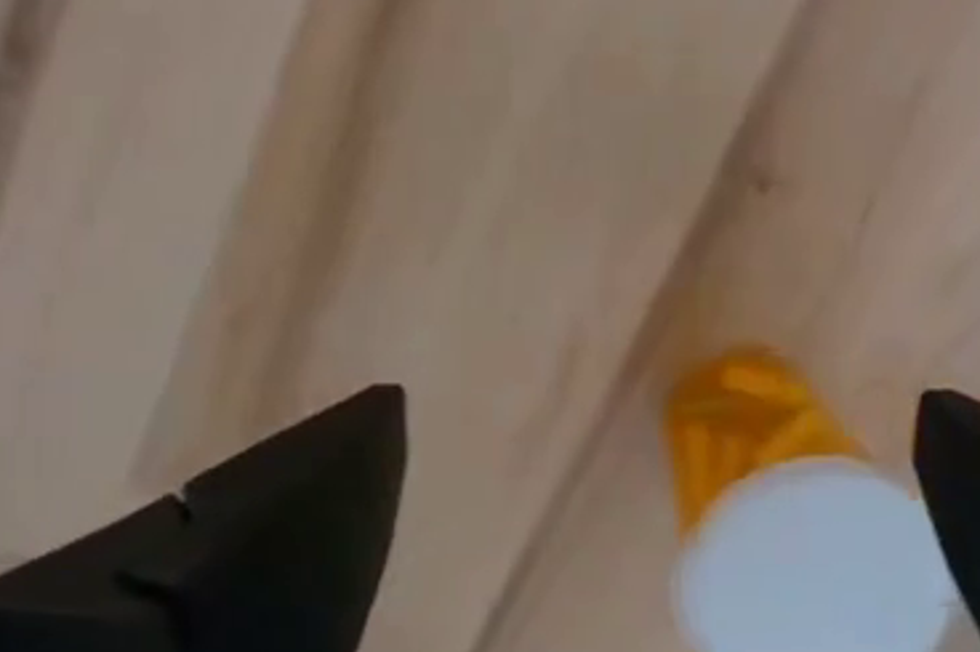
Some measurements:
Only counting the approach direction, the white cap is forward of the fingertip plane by 1.6 centimeters.
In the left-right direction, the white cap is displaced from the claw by 2.4 centimeters to the right.
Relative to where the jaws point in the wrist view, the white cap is 3.6 centimeters down.
